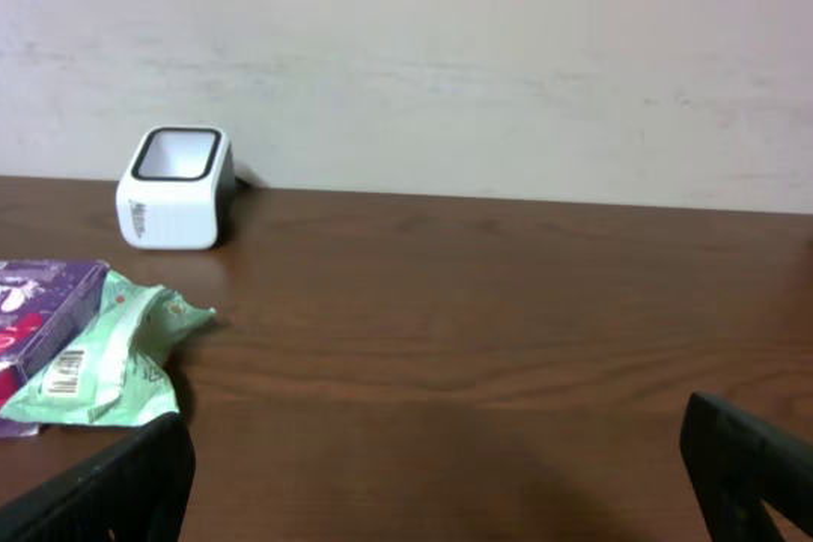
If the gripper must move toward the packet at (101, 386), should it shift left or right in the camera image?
Left.
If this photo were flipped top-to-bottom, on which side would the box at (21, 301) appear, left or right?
Left.
